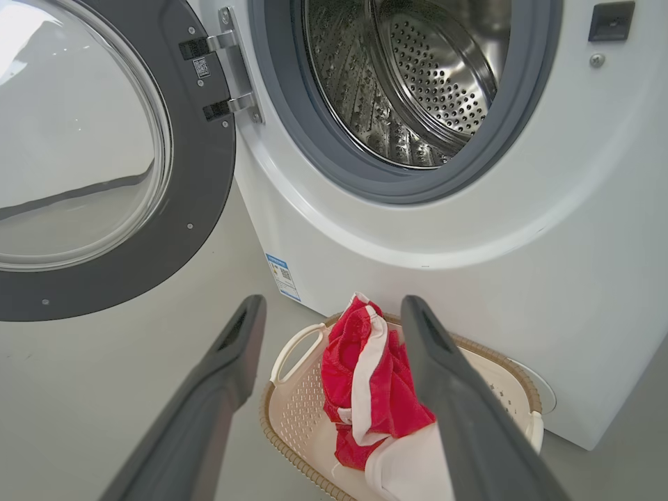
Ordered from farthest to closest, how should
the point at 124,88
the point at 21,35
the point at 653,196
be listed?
the point at 124,88, the point at 21,35, the point at 653,196

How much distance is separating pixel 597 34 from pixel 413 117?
407mm

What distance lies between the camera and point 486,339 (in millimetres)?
406

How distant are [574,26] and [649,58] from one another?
48 mm

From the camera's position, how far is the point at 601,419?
1.187 ft

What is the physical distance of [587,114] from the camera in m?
0.238

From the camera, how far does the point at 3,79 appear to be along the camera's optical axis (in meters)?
0.308

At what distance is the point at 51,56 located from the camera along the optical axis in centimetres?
31.9

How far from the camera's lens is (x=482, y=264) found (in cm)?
34.7

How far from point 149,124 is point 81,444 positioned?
0.548 metres

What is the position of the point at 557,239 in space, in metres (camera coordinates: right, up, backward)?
(0.184, 0.010, -0.284)

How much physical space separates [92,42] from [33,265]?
26.1 cm

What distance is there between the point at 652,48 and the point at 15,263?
1.955ft

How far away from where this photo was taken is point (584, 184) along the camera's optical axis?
254mm

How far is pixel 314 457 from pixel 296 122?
444 mm

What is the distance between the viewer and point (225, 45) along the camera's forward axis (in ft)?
1.379

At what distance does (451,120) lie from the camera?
60.1 centimetres

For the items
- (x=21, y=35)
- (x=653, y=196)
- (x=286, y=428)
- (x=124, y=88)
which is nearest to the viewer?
(x=653, y=196)

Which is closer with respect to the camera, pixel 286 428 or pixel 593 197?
pixel 593 197

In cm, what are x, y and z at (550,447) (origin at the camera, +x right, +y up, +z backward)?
(27.2, -24.8, -43.0)

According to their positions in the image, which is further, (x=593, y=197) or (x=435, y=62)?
(x=435, y=62)

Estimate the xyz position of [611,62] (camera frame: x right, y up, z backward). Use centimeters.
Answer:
(17.7, 12.0, -21.4)

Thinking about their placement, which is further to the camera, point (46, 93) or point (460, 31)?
point (460, 31)
